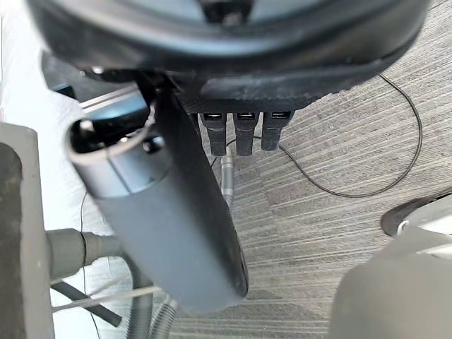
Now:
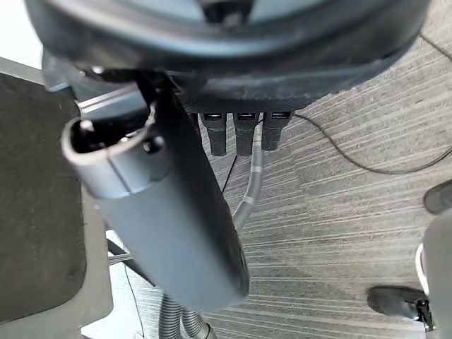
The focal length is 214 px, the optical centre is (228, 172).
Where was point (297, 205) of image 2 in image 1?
[267, 226]
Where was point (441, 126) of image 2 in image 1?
[393, 154]
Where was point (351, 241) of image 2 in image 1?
[318, 261]
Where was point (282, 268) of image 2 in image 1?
[254, 290]
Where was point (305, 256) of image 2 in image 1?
[276, 277]
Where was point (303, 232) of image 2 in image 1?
[274, 253]
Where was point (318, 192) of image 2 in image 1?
[287, 214]
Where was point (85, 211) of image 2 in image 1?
[25, 280]
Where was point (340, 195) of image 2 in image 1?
[307, 217]
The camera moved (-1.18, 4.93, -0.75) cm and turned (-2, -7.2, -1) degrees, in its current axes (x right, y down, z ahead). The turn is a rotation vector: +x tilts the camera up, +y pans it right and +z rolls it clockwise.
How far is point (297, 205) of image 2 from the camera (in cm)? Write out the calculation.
Match in image 1: (267, 226)
Lens distortion: small
With the camera's turn undone = (267, 226) rotated by (2, 7.2, 1) degrees = (294, 221)
Disparity in y = 221 - 205 = 16 px
Pixels from centre = 221 - 172 = 49 px
Depth = (focal length · move down - pixels from centre · move ahead) / disparity = (214 · 4.93 - 49 · (-0.75)) / 16 = (1055.02 - (-36.75)) / 16 = 1091.77 / 16 = 68.2 cm
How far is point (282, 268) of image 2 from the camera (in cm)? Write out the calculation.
Match in image 1: (254, 290)
Lens distortion: small
With the camera's turn undone = (254, 290) rotated by (2, 7.2, 1) degrees = (279, 284)
Disparity in y = 284 - 268 = 16 px
Pixels from centre = 284 - 172 = 112 px
Depth = (focal length · move down - pixels from centre · move ahead) / disparity = (214 · 4.93 - 112 · (-0.75)) / 16 = (1055.02 - (-84)) / 16 = 1139.02 / 16 = 71.2 cm
